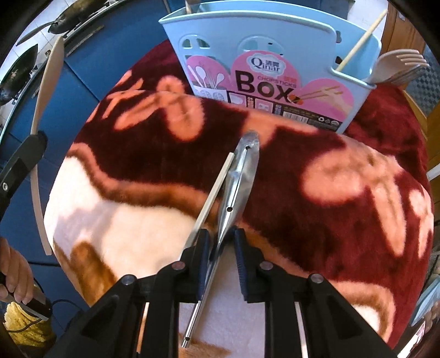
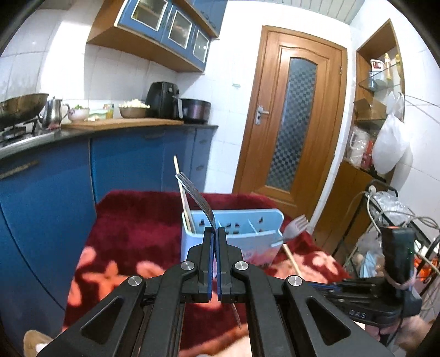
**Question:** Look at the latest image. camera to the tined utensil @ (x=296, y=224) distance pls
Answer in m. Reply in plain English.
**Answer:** The tined utensil @ (x=296, y=224) appears at a camera distance of 0.276m.

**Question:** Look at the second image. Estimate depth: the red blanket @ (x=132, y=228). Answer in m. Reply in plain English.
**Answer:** The camera sees the red blanket @ (x=132, y=228) at a depth of 0.350m.

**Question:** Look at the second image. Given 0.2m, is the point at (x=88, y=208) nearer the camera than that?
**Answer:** No.

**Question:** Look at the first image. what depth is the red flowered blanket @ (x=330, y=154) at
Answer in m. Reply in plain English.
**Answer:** Seen from the camera, the red flowered blanket @ (x=330, y=154) lies at a depth of 0.127m.

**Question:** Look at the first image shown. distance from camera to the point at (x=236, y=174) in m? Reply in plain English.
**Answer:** The camera sees the point at (x=236, y=174) at a depth of 0.129m.

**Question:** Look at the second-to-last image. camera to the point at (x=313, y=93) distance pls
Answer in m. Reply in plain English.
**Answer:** The distance between the camera and the point at (x=313, y=93) comes out to 0.108m.

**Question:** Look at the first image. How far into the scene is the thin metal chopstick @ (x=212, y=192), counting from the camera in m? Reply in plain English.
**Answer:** From the lens, the thin metal chopstick @ (x=212, y=192) is about 0.131m away.

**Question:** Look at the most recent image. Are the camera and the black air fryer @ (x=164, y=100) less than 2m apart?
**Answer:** Yes.

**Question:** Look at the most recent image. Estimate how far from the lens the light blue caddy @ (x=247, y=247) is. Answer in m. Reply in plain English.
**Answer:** The light blue caddy @ (x=247, y=247) lies at roughly 0.258m from the camera.

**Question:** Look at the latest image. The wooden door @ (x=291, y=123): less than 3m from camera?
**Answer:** Yes.

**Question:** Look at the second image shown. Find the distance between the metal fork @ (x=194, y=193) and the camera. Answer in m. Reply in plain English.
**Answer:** The metal fork @ (x=194, y=193) is at a depth of 0.131m.

